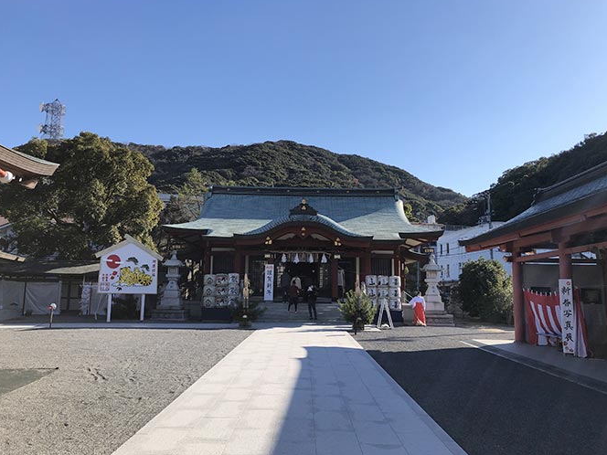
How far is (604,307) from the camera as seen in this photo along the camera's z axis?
10.2 meters

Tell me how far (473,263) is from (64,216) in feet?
74.2

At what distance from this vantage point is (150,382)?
642cm

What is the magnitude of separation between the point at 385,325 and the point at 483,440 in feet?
37.4

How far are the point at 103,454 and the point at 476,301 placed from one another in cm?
2183

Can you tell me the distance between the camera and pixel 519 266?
1152 centimetres

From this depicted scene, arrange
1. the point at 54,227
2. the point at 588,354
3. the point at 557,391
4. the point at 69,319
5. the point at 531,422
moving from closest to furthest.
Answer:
the point at 531,422 < the point at 557,391 < the point at 588,354 < the point at 69,319 < the point at 54,227

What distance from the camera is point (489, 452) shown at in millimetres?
3838

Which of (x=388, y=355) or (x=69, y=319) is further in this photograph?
(x=69, y=319)

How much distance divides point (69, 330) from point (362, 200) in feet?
54.5

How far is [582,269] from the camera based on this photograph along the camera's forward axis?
10.6 metres

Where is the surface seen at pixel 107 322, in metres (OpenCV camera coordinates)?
(-7.95, 3.84, 16.92)

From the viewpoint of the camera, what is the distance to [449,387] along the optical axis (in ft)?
20.4

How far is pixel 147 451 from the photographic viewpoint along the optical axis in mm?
3676

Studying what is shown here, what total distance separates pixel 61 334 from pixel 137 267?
516 cm

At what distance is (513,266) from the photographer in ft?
38.6

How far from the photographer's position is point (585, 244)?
9.31 meters

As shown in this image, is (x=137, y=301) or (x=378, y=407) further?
(x=137, y=301)

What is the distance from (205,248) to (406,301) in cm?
1091

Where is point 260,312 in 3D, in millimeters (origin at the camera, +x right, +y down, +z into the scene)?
(-1619, 3184, 15573)

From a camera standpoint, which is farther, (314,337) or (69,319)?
(69,319)

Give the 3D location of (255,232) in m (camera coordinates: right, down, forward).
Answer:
(-2.07, 0.22, 18.06)

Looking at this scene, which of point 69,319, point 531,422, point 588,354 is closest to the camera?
point 531,422
